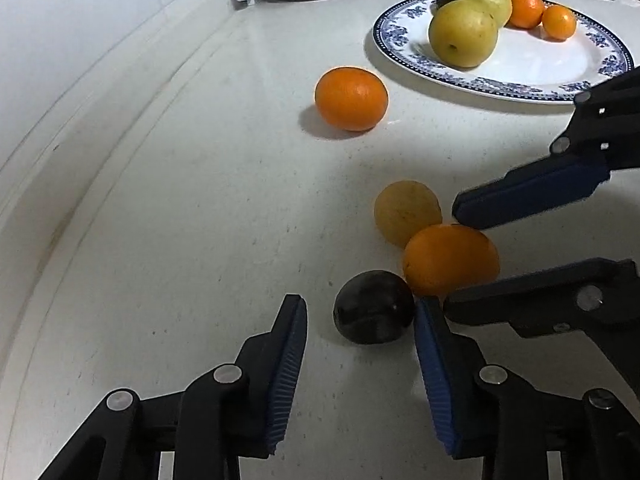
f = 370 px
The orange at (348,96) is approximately 40 mm in width.
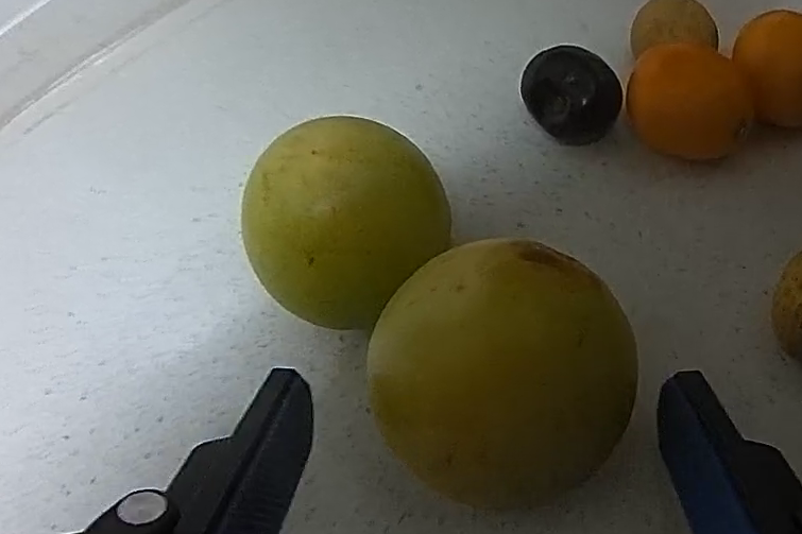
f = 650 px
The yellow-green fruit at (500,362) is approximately 45 mm in width.
